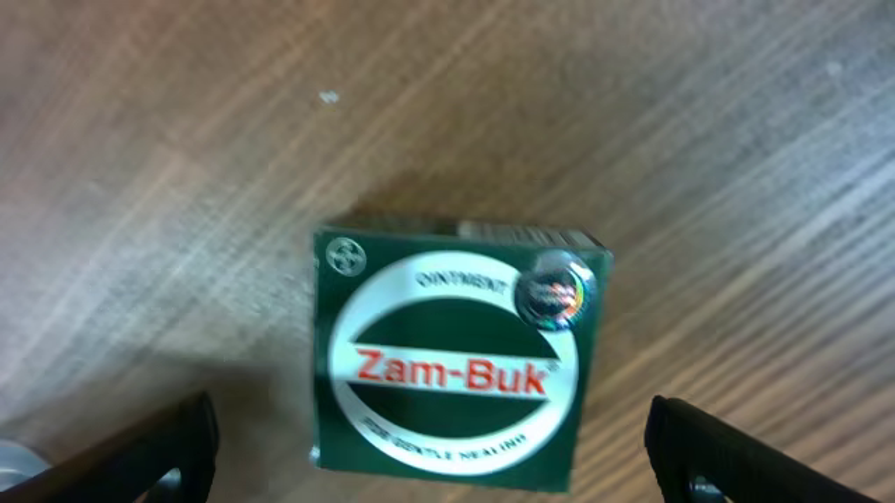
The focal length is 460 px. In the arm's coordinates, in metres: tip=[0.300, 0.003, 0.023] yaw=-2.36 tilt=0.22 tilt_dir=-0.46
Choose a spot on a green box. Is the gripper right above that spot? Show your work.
Green box: at (457, 312)
Going straight down, the gripper lands at: (446, 389)
Gap right in the image ≈ 0.003 m
Gap up in the image ≈ 0.020 m
Image right, in the arm's axes = (cos(yaw), sin(yaw)) = (cos(-2.36), sin(-2.36)) = (-0.710, -0.704)
Image up, in the arm's axes = (-sin(yaw), cos(yaw)) = (0.704, -0.710)
Move = gap right * image right + gap up * image up = 0.003 * (-0.710, -0.704) + 0.020 * (0.704, -0.710) = (0.012, -0.016) m
New position = tip + move = (0.300, 0.003) + (0.012, -0.016) = (0.312, -0.013) m
Length of the move = sqrt(0.012^2 + (-0.016)^2) = 0.02000 m
Lined up (within 0.02 m)? 0.02000 >= 0.02, so no
